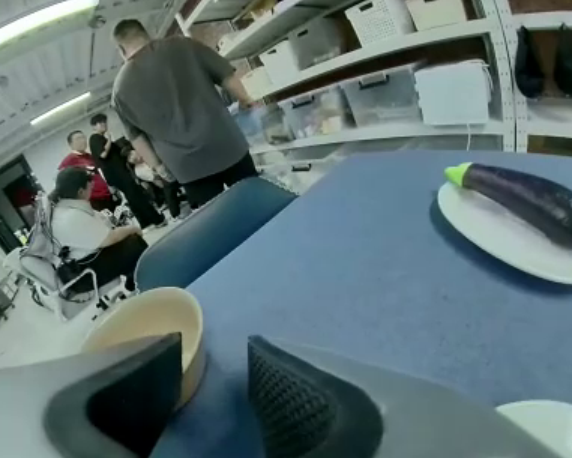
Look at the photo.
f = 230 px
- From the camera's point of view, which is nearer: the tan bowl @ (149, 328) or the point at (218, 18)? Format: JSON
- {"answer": "tan bowl @ (149, 328)"}
